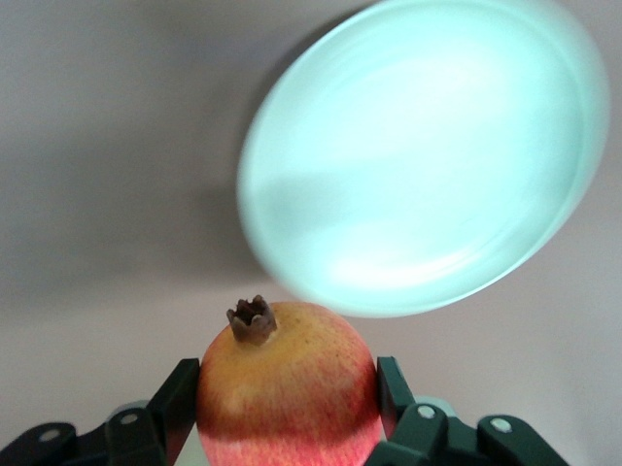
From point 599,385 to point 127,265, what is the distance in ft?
1.722

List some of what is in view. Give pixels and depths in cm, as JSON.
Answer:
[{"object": "red fruit", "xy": [286, 388], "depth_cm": 12.2}]

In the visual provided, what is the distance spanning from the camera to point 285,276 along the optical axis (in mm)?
277

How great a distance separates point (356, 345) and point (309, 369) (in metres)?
0.024

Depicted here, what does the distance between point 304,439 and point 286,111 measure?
0.168m

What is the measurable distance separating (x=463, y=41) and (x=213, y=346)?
0.203 metres

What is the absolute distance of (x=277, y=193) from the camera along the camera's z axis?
24.8cm

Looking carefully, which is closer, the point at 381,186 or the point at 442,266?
the point at 381,186

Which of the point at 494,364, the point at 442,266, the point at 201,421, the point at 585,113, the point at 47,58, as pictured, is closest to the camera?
the point at 201,421

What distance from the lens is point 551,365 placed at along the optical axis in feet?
1.333

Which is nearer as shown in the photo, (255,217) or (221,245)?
(255,217)

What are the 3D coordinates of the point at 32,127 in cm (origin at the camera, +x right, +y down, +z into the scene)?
(-16.4, -6.2, 21.7)

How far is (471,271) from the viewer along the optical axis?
0.296 metres

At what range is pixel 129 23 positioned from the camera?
0.630 feet

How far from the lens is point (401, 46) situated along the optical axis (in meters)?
0.205

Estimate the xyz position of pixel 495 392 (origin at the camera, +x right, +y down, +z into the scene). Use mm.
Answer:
(208, 181, 427)

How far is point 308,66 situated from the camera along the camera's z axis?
0.662ft

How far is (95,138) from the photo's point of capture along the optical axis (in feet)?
0.734
